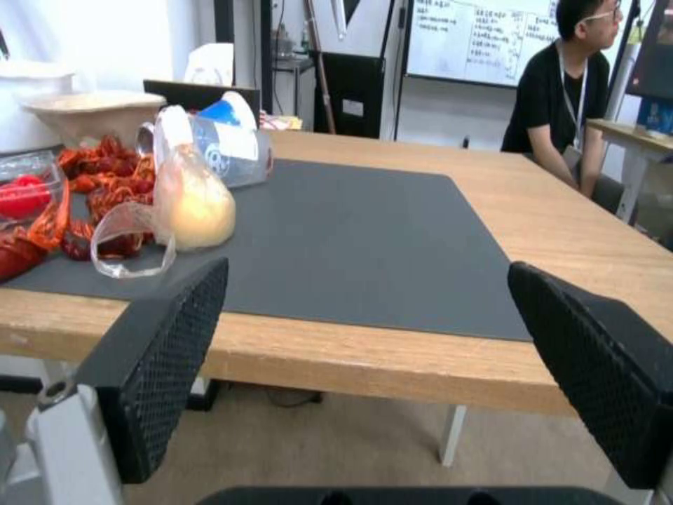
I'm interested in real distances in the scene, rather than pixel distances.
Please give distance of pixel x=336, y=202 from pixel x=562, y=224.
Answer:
roughly 30.7 cm
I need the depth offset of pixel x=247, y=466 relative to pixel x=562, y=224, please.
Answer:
Approximately 52.6 cm.
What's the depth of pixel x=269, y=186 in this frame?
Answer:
I'd say 49.7 cm.
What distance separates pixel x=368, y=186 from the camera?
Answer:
I'd estimate 53.7 cm.
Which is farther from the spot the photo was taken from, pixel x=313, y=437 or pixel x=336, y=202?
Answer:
It would be pixel x=313, y=437.
